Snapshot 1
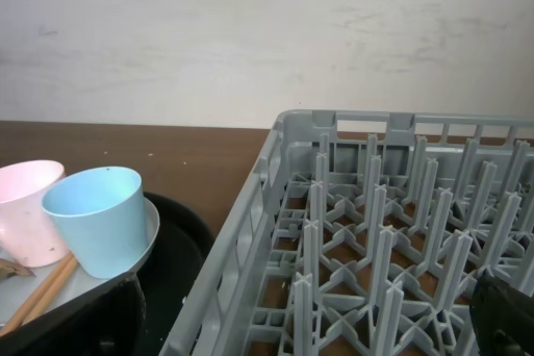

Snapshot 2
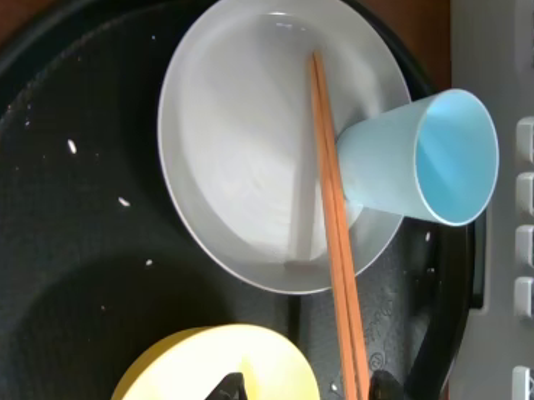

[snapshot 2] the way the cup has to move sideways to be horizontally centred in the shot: left.
